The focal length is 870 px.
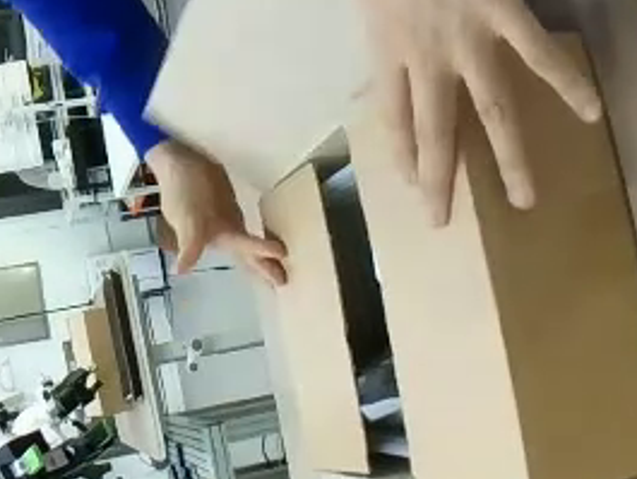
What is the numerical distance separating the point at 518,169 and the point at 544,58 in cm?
5.4

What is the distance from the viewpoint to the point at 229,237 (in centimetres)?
74.1

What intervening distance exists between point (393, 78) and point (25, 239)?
523.4 centimetres

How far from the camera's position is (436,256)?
46.6 centimetres

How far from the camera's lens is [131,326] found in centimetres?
225.0

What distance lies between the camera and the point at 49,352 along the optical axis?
17.410 ft

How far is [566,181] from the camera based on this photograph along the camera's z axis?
17.70 inches

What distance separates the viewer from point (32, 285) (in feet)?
17.363

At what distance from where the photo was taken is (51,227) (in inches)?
210.31

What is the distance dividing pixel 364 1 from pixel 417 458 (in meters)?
0.265

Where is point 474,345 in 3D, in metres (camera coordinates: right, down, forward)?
(0.080, 0.053, 0.438)

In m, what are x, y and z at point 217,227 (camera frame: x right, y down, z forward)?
(-0.085, -0.010, 0.732)

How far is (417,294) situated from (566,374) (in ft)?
0.325

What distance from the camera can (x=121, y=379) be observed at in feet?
7.755

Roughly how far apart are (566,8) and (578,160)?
0.323 ft

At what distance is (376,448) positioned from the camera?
65.0 cm

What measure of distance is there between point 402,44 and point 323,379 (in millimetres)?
374

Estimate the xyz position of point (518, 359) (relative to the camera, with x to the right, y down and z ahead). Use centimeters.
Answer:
(9.9, 5.8, 41.9)
